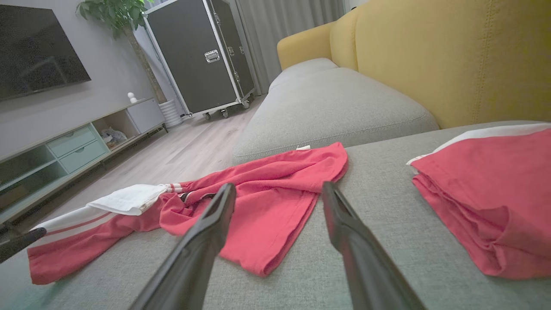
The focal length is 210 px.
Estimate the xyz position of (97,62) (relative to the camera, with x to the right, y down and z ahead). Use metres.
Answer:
(-2.082, -1.291, 2.394)

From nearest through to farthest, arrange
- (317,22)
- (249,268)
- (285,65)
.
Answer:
(249,268) < (285,65) < (317,22)

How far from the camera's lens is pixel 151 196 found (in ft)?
0.94

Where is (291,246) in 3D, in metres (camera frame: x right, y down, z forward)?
(0.014, 0.071, 0.202)

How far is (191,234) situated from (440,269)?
0.18 m

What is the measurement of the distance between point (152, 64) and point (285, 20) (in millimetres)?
2052

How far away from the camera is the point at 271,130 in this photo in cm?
61.4

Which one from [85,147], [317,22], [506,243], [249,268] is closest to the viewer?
[506,243]

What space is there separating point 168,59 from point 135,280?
274.3 cm

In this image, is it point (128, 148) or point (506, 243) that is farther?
point (128, 148)

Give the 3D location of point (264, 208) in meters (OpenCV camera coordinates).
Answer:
(-0.014, 0.043, 0.253)

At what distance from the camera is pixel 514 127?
0.700 ft

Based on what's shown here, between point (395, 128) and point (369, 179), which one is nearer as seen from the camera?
point (369, 179)

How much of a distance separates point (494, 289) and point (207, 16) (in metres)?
2.70

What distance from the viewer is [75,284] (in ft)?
0.79

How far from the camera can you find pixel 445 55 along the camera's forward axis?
45.7 centimetres

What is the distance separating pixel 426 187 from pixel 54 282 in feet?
1.46

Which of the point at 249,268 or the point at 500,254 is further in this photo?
the point at 249,268

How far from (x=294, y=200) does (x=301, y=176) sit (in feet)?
0.17

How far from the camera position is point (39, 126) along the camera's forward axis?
1.78 m

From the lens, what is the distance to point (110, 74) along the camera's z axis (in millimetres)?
2540

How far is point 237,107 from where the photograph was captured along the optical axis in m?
2.91

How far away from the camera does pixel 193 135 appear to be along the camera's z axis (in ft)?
7.75
